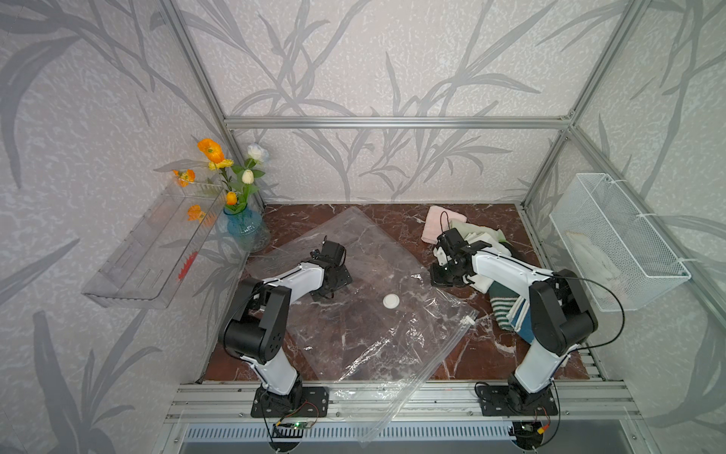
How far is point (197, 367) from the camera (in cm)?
85.6
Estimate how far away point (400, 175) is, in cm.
117.0
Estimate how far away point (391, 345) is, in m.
0.842
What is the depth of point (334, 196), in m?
1.249
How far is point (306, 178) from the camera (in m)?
1.174
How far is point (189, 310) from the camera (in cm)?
82.6
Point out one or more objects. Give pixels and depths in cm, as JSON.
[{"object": "orange white artificial flowers", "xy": [240, 178], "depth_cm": 91.1}, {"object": "blue glass vase", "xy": [246, 227], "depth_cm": 98.8}]
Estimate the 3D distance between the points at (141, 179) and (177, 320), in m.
0.390
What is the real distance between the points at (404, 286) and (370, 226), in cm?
30.7
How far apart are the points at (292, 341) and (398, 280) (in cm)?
39.7
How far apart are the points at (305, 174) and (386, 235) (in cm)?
42.2
